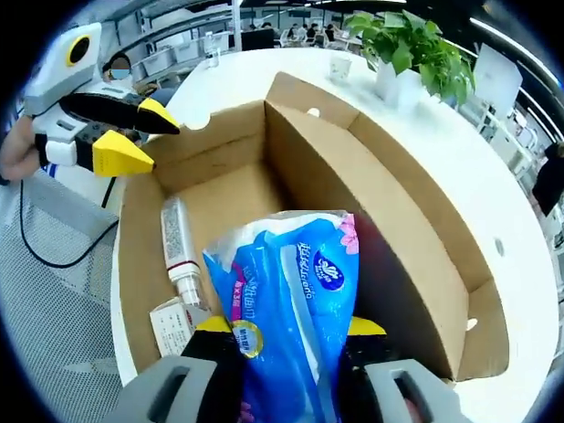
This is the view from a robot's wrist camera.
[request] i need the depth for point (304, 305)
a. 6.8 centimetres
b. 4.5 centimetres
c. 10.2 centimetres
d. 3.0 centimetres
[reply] a
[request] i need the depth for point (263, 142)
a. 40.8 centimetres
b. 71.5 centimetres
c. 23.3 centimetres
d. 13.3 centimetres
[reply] c
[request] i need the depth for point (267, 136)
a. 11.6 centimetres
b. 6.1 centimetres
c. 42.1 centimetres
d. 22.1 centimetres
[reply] d
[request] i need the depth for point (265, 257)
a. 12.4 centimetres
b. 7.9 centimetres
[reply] b
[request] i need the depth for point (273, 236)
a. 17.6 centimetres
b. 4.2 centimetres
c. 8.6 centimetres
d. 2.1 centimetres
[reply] c
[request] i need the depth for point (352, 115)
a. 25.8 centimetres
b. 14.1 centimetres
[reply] a
